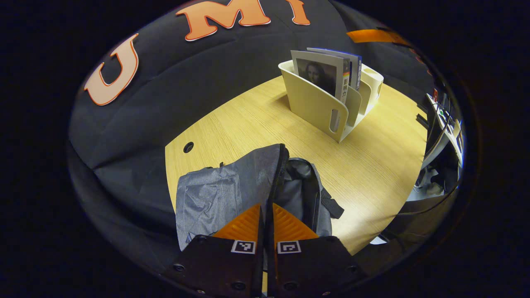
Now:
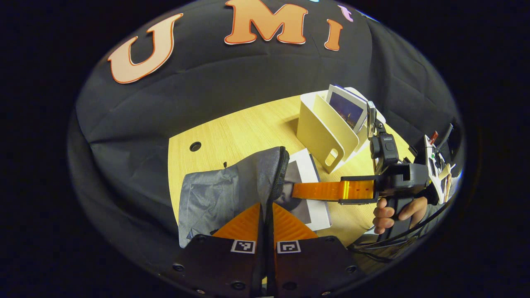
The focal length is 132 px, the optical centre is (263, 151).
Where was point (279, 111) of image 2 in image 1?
[268, 92]
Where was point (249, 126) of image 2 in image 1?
[238, 113]
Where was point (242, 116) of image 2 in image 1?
[230, 106]
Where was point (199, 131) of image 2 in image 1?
[191, 132]
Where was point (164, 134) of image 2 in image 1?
[158, 143]
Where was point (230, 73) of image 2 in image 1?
[203, 66]
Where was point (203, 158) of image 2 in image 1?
[197, 157]
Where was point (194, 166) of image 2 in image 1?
[189, 167]
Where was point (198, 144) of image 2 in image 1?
[191, 144]
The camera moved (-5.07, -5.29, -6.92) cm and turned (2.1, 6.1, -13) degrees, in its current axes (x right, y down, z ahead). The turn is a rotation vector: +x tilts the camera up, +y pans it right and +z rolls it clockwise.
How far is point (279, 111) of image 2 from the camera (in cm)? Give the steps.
In image 1: (268, 92)
Lens distortion: too large to triangulate
Depth by eye ≈ 62.6 cm
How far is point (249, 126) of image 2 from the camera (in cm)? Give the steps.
In image 1: (238, 113)
Lens distortion: too large to triangulate
Depth by eye ≈ 57.0 cm
